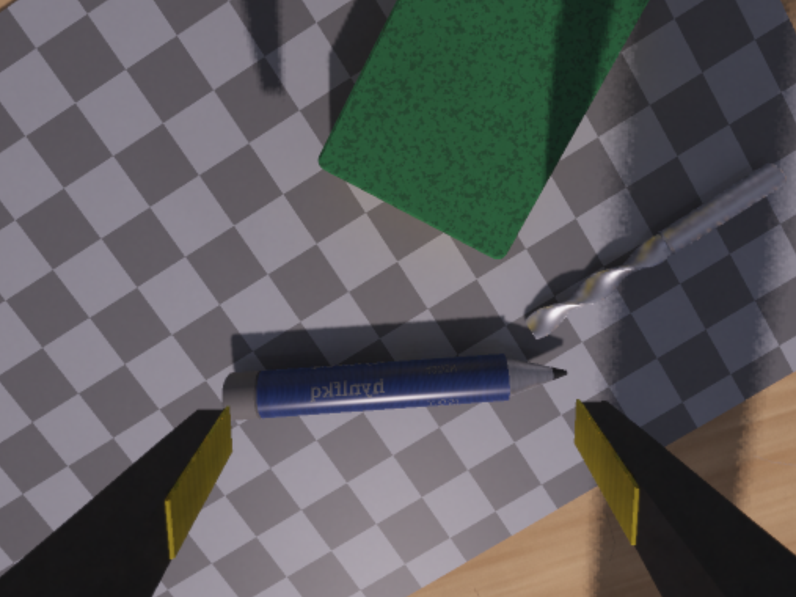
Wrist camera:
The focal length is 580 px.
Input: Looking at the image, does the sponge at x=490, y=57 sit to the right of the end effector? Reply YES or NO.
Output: YES.
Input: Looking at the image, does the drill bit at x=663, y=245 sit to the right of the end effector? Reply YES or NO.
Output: YES.
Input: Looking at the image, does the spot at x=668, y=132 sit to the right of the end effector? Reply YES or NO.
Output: YES.
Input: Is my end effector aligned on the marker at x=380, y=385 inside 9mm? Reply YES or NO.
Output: NO.
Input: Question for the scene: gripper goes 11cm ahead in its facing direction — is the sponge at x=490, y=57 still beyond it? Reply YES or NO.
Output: NO.
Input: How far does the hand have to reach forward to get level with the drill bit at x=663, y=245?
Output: Roughly 7.7cm.
